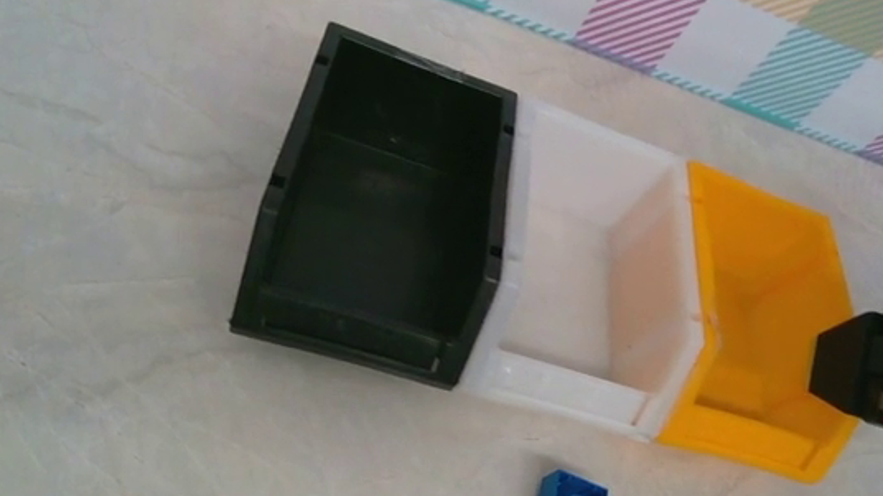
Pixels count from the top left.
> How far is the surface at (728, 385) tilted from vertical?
88 degrees.
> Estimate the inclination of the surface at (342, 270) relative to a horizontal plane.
2 degrees.
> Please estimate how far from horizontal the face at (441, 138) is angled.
86 degrees.
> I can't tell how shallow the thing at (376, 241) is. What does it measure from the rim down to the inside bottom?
7.5 centimeters.
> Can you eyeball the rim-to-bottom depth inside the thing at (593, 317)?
7.8 centimeters.
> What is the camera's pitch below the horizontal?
51 degrees.
